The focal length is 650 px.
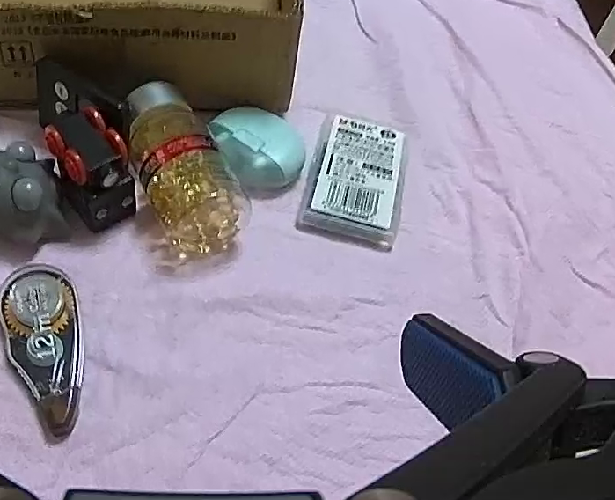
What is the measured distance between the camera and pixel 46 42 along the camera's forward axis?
0.333 metres

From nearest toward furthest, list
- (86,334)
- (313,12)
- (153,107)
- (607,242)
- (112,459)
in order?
1. (112,459)
2. (86,334)
3. (153,107)
4. (607,242)
5. (313,12)

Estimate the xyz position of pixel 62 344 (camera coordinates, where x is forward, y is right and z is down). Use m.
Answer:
(0.282, -0.110, 0.045)

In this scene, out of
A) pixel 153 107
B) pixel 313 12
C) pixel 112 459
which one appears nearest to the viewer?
pixel 112 459

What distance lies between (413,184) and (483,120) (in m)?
0.083

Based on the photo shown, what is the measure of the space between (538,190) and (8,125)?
33.2 centimetres

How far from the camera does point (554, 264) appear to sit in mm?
366

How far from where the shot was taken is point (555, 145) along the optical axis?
42.3cm

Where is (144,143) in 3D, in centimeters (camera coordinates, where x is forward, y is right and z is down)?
(32.3, -8.2, -5.4)

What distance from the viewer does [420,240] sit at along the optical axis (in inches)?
14.33

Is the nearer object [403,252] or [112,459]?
[112,459]

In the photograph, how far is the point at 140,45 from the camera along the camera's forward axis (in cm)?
34.1

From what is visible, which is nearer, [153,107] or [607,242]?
[153,107]

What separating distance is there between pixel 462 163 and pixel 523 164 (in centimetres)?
4.4

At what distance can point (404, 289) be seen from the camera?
0.344 metres

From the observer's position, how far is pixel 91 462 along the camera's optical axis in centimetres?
26.4

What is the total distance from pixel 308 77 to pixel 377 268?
0.500ft

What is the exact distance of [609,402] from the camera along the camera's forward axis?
91mm

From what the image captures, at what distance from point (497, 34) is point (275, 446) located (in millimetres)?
368

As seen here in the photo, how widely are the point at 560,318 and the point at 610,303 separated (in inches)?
1.56

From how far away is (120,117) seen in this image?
32.3 cm

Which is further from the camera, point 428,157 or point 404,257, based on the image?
point 428,157

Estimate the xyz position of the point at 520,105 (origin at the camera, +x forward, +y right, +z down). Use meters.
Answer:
(0.441, 0.154, -0.097)
